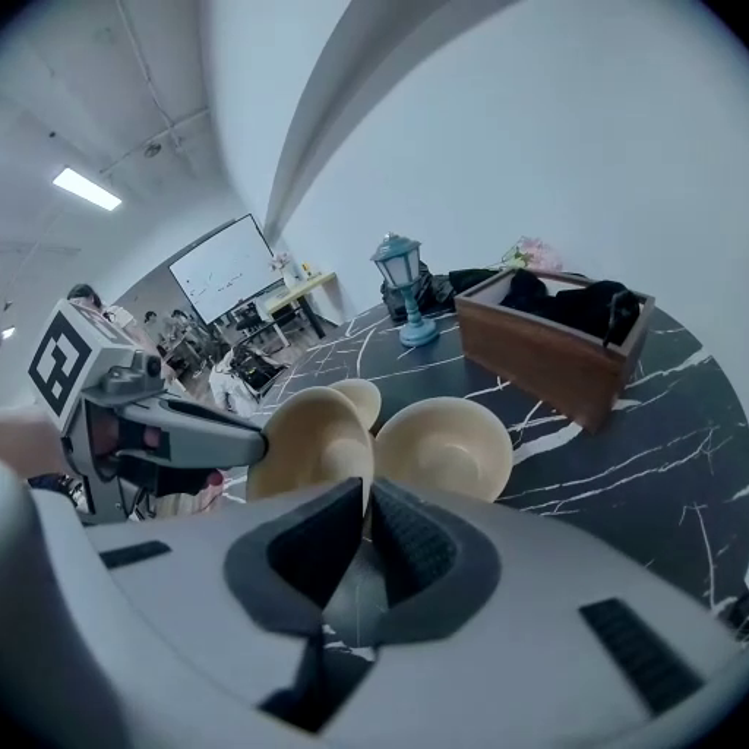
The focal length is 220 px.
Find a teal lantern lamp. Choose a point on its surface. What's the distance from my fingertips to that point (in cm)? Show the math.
Where the fingertips would meet: pixel (355, 474), depth: about 10.7 cm
Teal lantern lamp: pixel (395, 256), depth: about 30.0 cm
Ahead = object depth - fingertip depth = 30.0 - 10.7 = 19.3 cm
Right of the fingertips: about 4.6 cm
Down from the fingertips: about -22.1 cm
Total distance = sqrt(ahead^2 + right^2 + down^2) = sqrt(19.3^2 + 4.6^2 + (-22.1)^2) = 29.7 cm
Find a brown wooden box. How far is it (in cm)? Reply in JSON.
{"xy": [562, 364], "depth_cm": 16.2}
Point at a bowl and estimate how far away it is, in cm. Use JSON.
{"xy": [442, 443], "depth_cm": 20.8}
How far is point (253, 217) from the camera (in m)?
2.242
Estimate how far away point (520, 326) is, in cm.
19.1
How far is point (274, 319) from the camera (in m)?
2.783
